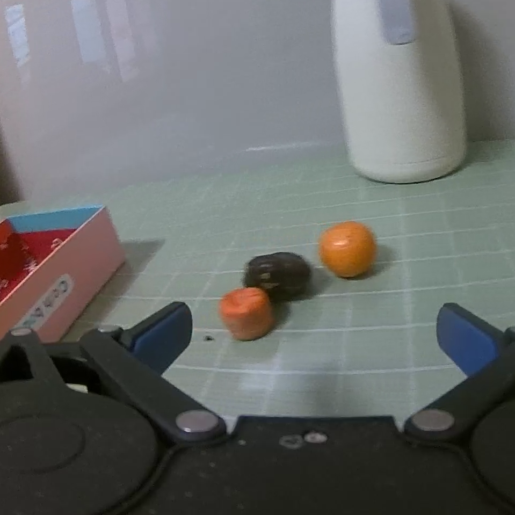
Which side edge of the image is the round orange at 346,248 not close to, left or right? Left
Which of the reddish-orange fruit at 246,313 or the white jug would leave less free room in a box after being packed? The white jug
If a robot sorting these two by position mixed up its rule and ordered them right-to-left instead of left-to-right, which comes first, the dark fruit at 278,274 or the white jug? The white jug
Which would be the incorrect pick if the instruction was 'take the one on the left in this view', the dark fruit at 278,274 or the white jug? The white jug
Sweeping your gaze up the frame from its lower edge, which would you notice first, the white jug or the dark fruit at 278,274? The dark fruit
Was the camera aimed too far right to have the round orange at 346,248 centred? No
